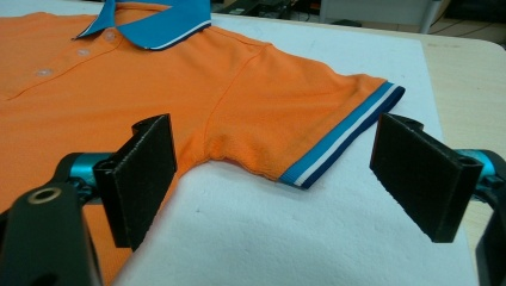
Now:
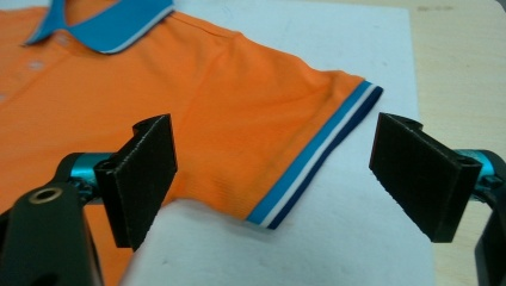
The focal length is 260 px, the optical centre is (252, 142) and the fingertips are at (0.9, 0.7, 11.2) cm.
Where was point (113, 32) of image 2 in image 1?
[157, 34]
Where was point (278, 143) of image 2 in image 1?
[309, 123]
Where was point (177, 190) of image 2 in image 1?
[214, 149]
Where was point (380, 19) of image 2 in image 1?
[396, 45]
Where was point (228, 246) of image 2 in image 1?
[261, 201]
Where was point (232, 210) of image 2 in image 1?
[268, 167]
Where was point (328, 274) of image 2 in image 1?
[362, 231]
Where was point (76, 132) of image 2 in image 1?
[116, 104]
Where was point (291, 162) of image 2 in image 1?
[322, 138]
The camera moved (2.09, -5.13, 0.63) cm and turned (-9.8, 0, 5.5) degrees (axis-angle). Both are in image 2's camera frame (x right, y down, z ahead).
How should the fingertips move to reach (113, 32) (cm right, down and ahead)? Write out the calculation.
Same point in image 1: (157, 34)
Lens distortion: small
With the camera's turn undone = (157, 34) rotated by (9.8, 0, -5.5) degrees = (135, -12)
Disparity in y = -12 - 32 = -44 px
Pixels from centre = -12 - 142 = -154 px
Depth = (focal length · move down - pixels from centre · move ahead) / disparity = (260 · (-5.13) - (-154) · 0.63) / (-44) = (-1333.8 - (-97.02)) / (-44) = -1236.78 / (-44) = 28.1 cm
Right of the camera ≈ -15.2 cm
Down from the camera ≈ -12.0 cm
From the fingertips = (right, down, depth) - fingertips = (-15.2, -12.0, 28.1) - (0.9, 0.7, 11.2) = (-16.1, -12.7, 16.9) cm
Between the fingers? no
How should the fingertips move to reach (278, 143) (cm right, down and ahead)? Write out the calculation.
Same point in image 1: (309, 123)
Lens distortion: small
With the camera's turn undone = (309, 123) rotated by (9.8, 0, -5.5) degrees = (306, 72)
Disparity in y = 72 - 143 = -71 px
Pixels from centre = 72 - 142 = -70 px
Depth = (focal length · move down - pixels from centre · move ahead) / disparity = (260 · (-5.13) - (-70) · 0.63) / (-71) = (-1333.8 - (-44.1)) / (-71) = -1289.7 / (-71) = 18.2 cm
Right of the camera = (x - centre x) · depth / focal length = (278 - 252) · 18.2 / 260 = 1.8 cm
Down from the camera = (y - centre y) · depth / focal length = (143 - 142) · 18.2 / 260 = 0.1 cm
From the fingertips = (right, down, depth) - fingertips = (1.8, 0.1, 18.2) - (0.9, 0.7, 11.2) = (0.9, -0.6, 7.0) cm
Between the fingers? no
